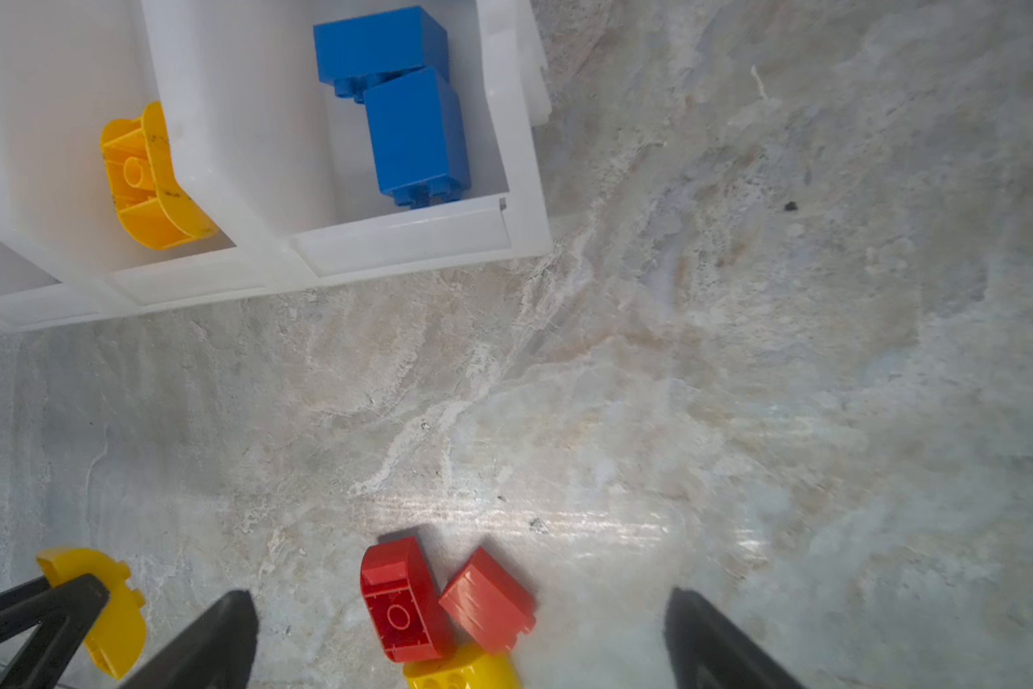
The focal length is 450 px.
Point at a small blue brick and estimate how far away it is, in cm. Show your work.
Location: (372, 48)
Edge pixels: (317, 68), (447, 43)
Span in the image = √((447 − 317)² + (68 − 43)²) = 132 px
True span ≈ 5.5 cm
Depth = focal length × true span / span in the image = 450 × 5.5 / 132 = 18.8 cm
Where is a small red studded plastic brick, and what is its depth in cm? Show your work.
Location: (488, 603)
Edge pixels: (458, 574), (518, 632)
Span in the image = √((518 − 458)² + (632 − 574)²) = 83 px
True span ≈ 3.9 cm
Depth = focal length × true span / span in the image = 450 × 3.9 / 83 = 21.1 cm
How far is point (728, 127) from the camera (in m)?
0.171
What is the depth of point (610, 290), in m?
0.195
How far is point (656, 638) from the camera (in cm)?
21.2
